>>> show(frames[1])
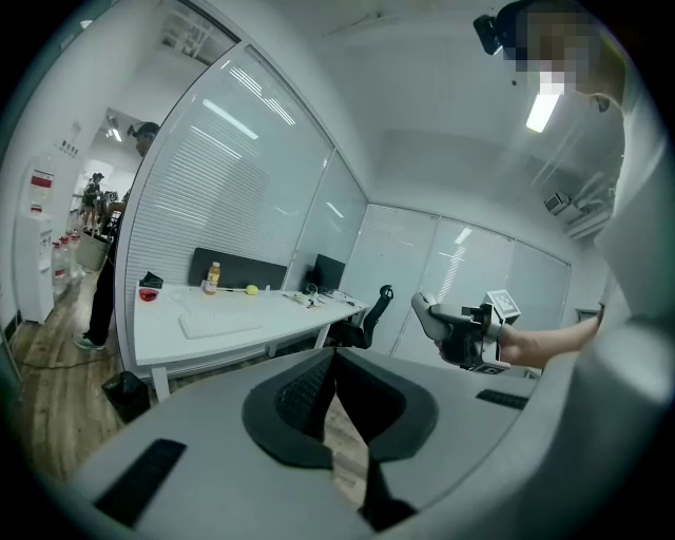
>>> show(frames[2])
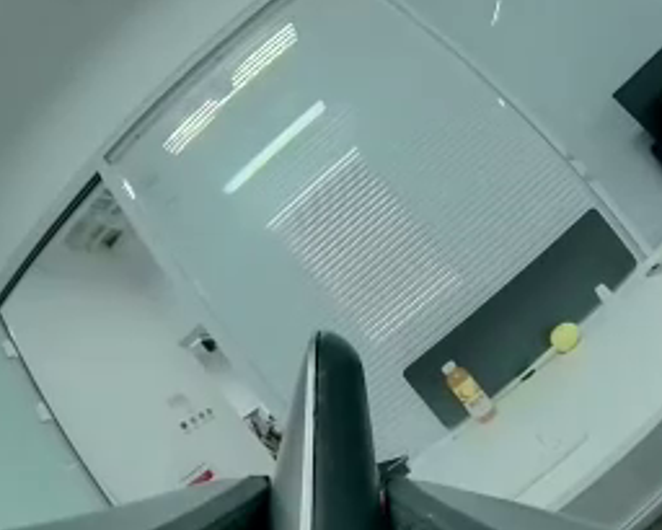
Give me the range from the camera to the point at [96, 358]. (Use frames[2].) The point at [96, 358] sits about 6.5 ft away.
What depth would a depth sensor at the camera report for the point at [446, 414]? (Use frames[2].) That's 3.4 ft.
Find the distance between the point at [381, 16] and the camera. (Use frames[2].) I'd say 4.1 ft.
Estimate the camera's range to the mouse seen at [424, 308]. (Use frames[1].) Maybe 1.0 ft.
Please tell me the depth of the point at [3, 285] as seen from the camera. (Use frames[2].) That's 4.6 ft.
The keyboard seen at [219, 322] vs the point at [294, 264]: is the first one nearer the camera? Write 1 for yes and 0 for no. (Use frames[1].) 1
